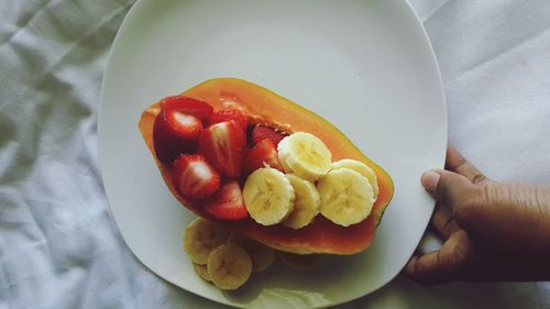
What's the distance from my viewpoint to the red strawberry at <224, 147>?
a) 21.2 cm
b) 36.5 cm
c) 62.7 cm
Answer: c
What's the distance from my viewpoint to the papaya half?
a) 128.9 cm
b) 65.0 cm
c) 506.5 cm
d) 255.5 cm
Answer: b
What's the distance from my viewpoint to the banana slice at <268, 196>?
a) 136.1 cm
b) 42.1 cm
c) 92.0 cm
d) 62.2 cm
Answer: d
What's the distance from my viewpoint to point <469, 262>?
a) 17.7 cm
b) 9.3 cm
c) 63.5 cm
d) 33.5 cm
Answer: c
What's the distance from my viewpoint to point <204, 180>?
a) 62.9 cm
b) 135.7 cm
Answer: a
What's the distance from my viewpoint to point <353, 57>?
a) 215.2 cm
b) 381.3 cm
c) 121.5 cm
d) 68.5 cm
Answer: d
